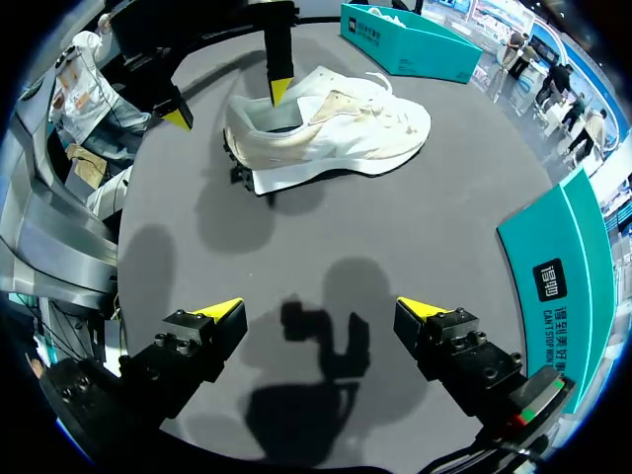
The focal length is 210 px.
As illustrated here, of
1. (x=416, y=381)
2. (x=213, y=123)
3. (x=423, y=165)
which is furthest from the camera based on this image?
(x=213, y=123)

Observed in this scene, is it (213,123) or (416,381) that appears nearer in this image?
(416,381)

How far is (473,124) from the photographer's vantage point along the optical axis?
12.97 inches

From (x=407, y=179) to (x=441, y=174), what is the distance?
66 mm

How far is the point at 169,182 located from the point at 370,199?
31.9 cm

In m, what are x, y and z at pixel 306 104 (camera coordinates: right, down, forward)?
(-0.015, -0.139, 0.206)

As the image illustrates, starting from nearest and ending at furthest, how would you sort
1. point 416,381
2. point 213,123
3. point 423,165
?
point 416,381 → point 423,165 → point 213,123

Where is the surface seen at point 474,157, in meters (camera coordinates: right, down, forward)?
(0.283, -0.129, 0.292)

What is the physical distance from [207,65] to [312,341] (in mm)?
779

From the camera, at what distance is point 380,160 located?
0.834ft

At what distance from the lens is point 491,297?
0.674 ft

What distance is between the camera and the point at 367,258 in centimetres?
23.2

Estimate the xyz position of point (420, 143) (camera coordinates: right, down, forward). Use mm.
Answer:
(139, -117, 252)

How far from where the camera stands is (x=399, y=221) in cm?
24.9

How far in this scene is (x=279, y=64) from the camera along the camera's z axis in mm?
132

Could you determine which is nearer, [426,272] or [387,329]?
[387,329]

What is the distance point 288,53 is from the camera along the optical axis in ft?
0.412

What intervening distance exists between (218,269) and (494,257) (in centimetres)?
37.7

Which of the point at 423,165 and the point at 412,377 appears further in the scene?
the point at 423,165

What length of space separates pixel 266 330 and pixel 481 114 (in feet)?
2.062

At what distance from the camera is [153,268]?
0.738ft

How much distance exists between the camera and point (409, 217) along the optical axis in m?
0.250

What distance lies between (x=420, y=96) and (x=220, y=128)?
41.5 centimetres
